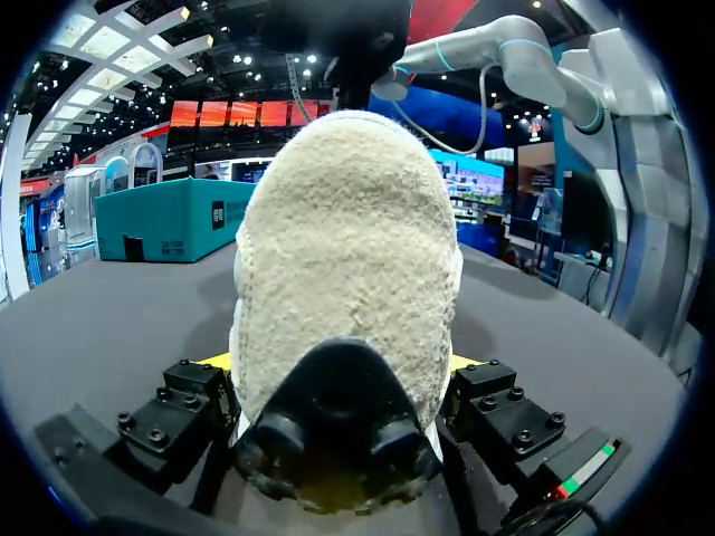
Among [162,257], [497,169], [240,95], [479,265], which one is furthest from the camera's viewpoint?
[240,95]

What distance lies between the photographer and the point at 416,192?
7.0 cm

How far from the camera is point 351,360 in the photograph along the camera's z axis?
5.6 centimetres

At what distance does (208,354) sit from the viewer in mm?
136

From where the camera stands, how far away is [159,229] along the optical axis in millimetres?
302

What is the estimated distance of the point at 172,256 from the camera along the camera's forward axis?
31.9cm

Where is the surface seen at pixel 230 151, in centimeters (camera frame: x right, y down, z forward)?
(-269.9, -262.4, 438.2)

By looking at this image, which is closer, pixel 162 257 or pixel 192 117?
pixel 162 257

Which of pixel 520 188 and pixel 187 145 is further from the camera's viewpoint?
pixel 187 145

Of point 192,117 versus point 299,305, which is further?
point 192,117

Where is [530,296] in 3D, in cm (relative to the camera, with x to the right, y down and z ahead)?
(25.2, 4.1, 26.0)

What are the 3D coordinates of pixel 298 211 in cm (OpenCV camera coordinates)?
(-1.5, -1.6, 6.7)

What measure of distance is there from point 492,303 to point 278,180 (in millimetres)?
267

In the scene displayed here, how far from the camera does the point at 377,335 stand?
0.061 metres

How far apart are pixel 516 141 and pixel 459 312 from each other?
5.112m

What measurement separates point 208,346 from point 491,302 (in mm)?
290

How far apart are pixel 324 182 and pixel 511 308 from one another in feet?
0.858

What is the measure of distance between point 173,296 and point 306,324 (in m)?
0.242

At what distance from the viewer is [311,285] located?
6.3 centimetres

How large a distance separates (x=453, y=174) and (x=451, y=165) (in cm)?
10.3

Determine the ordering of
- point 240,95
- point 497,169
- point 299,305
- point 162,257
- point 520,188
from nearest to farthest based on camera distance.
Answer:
point 299,305 < point 162,257 < point 497,169 < point 520,188 < point 240,95

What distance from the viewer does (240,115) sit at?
13.586ft

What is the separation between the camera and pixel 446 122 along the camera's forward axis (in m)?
2.187
